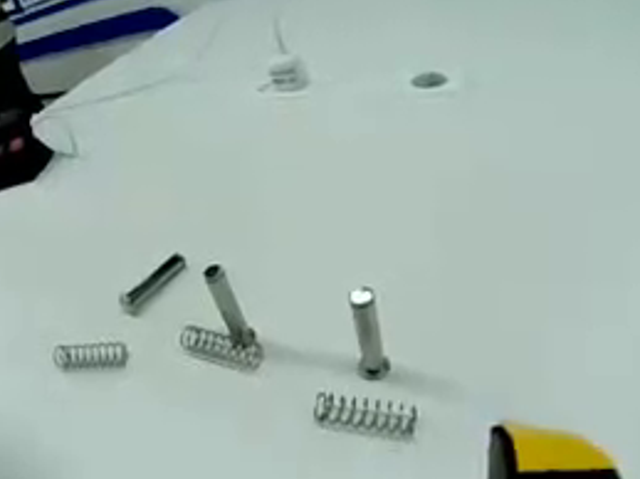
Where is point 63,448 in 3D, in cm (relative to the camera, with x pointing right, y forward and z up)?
(-14.5, 26.3, -12.8)

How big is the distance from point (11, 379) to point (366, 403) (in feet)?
0.812

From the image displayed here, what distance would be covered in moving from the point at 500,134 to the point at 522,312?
199 millimetres

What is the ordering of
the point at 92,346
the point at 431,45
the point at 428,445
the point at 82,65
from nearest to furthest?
the point at 428,445 → the point at 92,346 → the point at 431,45 → the point at 82,65

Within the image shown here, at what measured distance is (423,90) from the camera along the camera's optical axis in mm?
524

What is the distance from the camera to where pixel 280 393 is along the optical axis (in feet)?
0.907

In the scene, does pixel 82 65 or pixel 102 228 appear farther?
pixel 82 65

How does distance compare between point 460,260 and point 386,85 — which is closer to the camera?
point 460,260

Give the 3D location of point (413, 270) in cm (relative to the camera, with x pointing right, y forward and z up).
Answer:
(6.1, 33.0, -2.0)

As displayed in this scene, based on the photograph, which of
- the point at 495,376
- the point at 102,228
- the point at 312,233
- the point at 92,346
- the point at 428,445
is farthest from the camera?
the point at 102,228

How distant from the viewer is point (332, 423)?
0.839ft

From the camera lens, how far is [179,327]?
1.090ft

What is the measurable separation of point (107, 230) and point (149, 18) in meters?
2.745

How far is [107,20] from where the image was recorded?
2.861 meters

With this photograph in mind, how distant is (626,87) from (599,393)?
13.67 inches

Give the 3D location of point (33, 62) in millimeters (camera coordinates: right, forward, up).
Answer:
(-2168, 3385, 1358)

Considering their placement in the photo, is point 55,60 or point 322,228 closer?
point 322,228

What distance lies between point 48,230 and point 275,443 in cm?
35.0

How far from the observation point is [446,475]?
0.220 m

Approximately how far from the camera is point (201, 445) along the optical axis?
25.6 cm

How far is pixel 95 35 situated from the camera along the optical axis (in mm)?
2975

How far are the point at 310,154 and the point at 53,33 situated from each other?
11.423 feet

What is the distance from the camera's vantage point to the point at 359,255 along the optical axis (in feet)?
1.155
